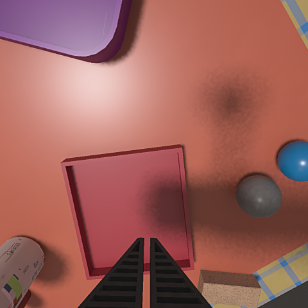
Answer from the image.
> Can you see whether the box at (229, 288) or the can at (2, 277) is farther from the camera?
The box.
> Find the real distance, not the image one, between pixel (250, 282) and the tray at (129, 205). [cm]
About 16.5 cm.
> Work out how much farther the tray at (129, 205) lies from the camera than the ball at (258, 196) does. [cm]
About 4.2 cm.
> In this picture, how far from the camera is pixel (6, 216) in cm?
About 28.6 cm.
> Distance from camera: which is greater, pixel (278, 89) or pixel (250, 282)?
Pixel (250, 282).
